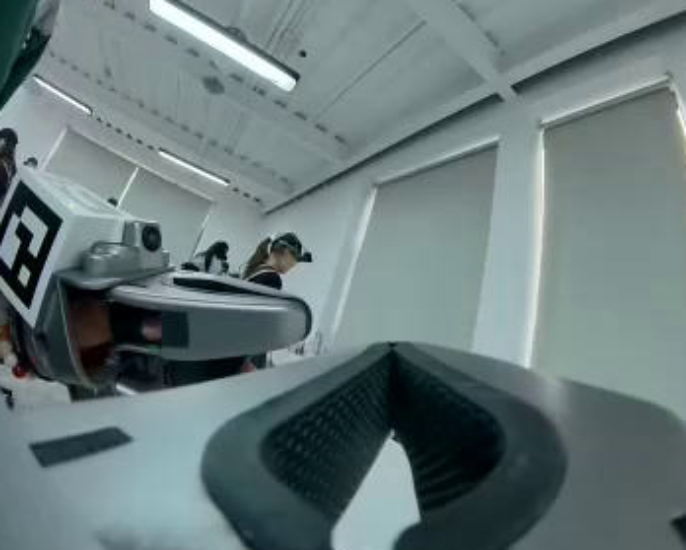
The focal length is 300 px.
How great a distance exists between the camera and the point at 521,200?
3.850ft

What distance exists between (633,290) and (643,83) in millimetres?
939

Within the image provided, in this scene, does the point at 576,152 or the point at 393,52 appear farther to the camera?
the point at 393,52

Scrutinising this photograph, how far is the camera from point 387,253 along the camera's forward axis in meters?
2.01

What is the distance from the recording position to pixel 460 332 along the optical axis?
1.39m

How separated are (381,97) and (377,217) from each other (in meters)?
0.90

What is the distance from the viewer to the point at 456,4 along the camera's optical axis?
3.164 ft

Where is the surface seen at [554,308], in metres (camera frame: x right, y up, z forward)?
(0.847, -0.182, 1.063)

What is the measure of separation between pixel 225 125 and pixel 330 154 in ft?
3.89

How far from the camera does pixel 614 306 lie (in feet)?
2.83

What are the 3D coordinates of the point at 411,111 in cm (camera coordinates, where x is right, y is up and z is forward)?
(46.9, 116.3, 187.8)

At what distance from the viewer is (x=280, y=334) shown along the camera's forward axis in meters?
0.17

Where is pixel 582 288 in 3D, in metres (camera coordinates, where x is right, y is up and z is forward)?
(0.928, -0.109, 0.977)

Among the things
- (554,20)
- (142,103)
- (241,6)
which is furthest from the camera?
(142,103)

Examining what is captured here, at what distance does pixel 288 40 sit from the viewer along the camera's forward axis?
5.071 ft

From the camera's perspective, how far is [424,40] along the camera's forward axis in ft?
4.11

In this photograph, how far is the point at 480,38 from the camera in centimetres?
105.3

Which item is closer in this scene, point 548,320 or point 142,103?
point 548,320

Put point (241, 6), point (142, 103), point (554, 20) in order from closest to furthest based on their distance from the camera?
point (554, 20), point (241, 6), point (142, 103)

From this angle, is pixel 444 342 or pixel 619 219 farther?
pixel 444 342

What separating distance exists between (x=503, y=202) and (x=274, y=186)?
2.84 metres

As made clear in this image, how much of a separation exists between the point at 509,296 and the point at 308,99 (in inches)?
78.88

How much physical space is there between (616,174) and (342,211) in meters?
1.97
